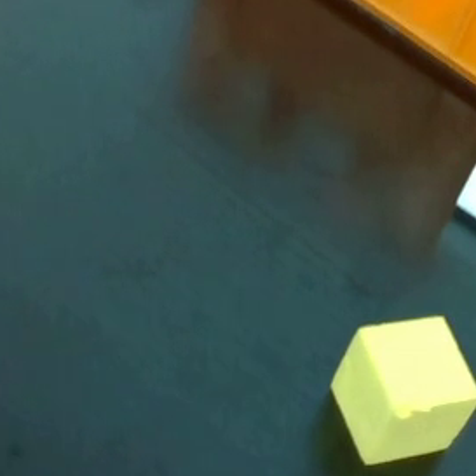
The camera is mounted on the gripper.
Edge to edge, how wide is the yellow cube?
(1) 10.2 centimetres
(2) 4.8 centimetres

2

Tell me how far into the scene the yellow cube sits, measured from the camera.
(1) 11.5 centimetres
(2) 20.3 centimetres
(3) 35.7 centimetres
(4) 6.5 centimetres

3

